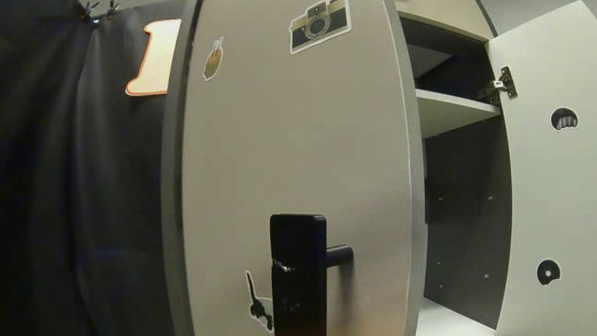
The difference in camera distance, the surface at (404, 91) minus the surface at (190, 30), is -0.190m.
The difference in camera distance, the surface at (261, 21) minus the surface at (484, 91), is -0.238m.
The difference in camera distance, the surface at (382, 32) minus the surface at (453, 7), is -0.280m.
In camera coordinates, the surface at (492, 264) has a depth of 0.423m.
